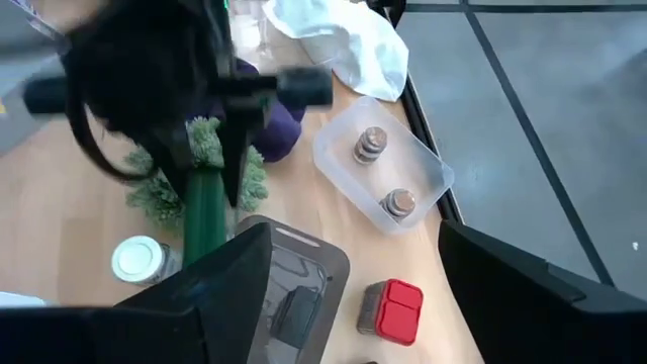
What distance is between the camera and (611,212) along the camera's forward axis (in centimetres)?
170.3

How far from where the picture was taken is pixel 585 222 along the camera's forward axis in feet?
5.391

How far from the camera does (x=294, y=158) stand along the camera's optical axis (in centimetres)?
51.2

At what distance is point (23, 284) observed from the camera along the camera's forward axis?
1.249 ft

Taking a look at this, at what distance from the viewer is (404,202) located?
452 mm

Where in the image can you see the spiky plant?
[167, 192]

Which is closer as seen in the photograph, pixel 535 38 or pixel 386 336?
pixel 386 336

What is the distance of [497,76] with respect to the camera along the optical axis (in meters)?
1.925

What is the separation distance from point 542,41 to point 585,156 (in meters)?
0.840

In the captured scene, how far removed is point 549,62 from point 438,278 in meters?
2.235

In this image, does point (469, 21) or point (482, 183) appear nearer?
point (482, 183)

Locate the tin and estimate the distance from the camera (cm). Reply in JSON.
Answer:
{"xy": [204, 213], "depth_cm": 22.6}

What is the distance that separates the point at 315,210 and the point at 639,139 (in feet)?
7.978

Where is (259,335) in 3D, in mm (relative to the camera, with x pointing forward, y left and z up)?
(408, 80, -190)

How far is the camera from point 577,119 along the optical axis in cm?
192.2

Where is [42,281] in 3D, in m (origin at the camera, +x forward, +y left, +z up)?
(0.386, 0.333, -0.117)

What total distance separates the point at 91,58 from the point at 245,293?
0.131 meters

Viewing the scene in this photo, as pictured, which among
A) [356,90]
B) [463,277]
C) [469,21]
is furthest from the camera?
[469,21]

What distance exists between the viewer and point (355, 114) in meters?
0.526
